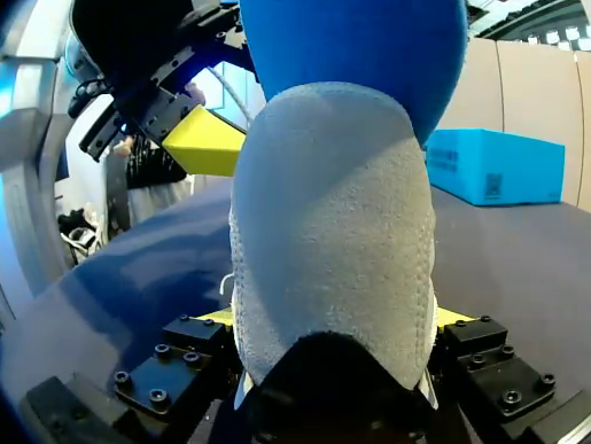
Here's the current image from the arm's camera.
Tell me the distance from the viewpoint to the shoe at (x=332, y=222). I'd say 5.7 centimetres.
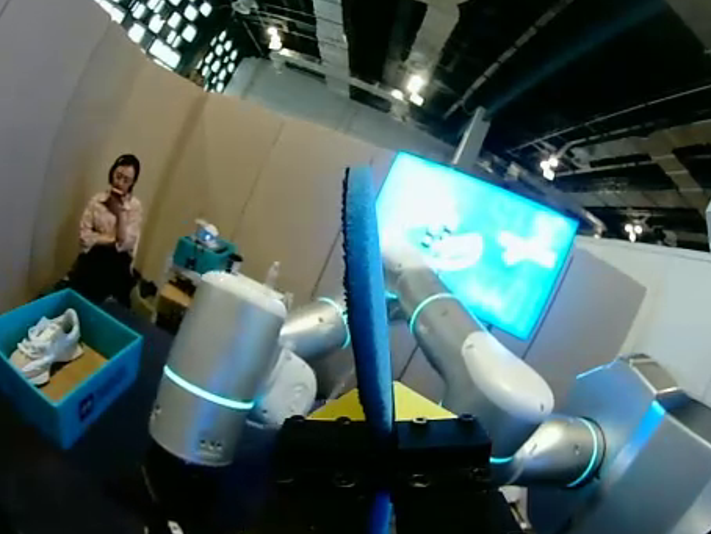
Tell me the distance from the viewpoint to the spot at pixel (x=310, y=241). I'd say 235.4 centimetres.
